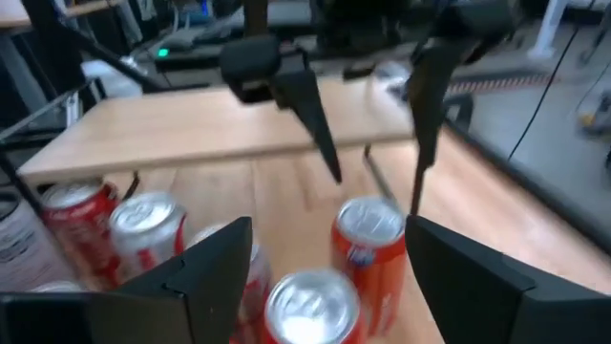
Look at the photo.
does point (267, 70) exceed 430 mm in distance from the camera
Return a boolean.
False

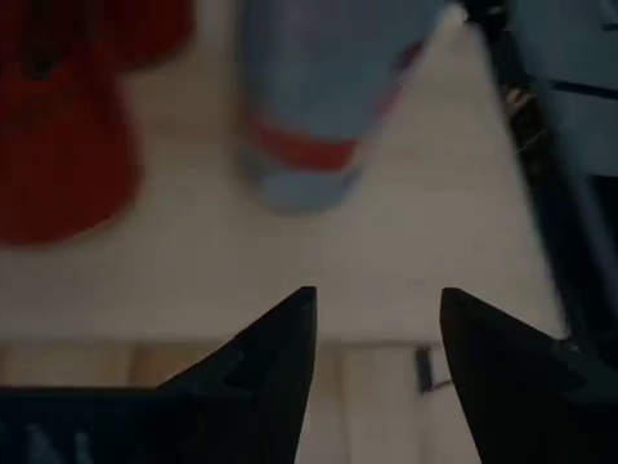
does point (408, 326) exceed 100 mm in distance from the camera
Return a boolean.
True

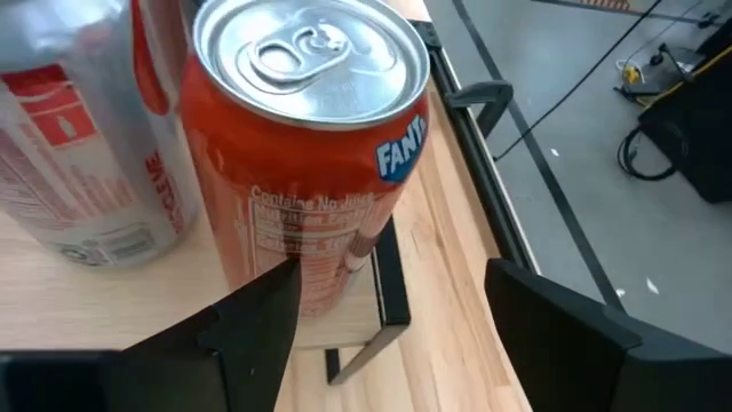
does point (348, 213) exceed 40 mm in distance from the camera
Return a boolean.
True

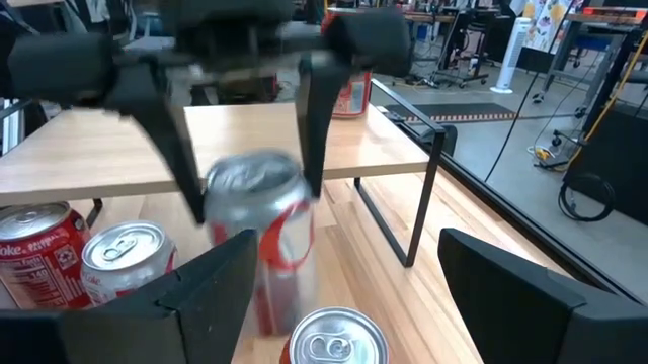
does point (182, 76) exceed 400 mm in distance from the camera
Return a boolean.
False

